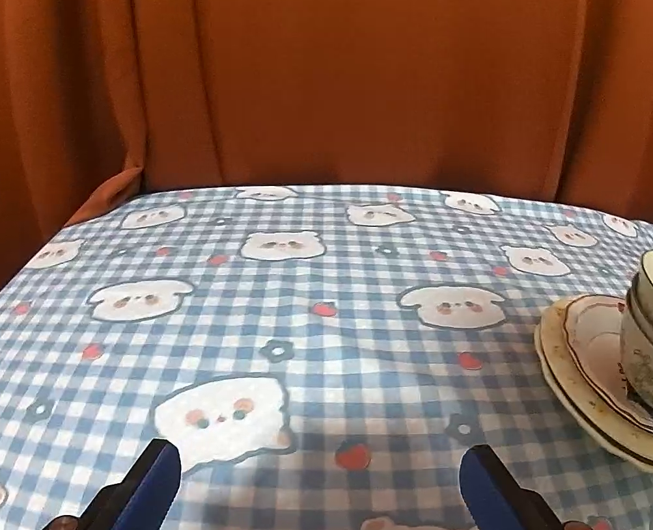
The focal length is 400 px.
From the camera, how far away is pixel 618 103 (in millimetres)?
553

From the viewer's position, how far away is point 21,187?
544 millimetres

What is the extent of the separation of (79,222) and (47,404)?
0.401 m

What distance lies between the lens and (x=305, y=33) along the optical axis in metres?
0.528

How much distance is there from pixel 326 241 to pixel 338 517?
347mm

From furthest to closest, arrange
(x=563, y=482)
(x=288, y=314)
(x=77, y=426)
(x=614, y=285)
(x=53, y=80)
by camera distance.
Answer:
1. (x=53, y=80)
2. (x=614, y=285)
3. (x=288, y=314)
4. (x=77, y=426)
5. (x=563, y=482)

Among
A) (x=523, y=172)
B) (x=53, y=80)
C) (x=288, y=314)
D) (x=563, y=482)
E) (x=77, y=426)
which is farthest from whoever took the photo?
(x=523, y=172)

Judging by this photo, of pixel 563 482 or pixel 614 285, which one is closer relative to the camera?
pixel 563 482

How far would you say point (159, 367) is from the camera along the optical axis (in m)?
0.302

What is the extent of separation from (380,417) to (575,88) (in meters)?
0.640

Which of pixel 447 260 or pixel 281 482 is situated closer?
pixel 281 482

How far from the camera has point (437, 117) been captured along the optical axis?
607 millimetres

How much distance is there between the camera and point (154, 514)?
80mm

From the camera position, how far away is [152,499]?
0.264ft

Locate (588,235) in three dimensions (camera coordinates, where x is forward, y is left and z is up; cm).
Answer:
(60.2, -46.2, 7.3)

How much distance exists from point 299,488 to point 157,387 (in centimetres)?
14.1

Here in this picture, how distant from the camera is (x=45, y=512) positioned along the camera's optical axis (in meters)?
0.177

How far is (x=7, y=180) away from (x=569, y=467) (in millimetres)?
858

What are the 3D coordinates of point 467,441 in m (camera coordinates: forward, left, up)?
(0.250, -0.102, -0.122)

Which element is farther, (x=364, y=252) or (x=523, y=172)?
(x=523, y=172)

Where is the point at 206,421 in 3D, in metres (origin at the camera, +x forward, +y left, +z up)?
(0.258, 0.085, -0.109)

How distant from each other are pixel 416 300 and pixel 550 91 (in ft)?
1.549

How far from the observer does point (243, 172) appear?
65.7 cm
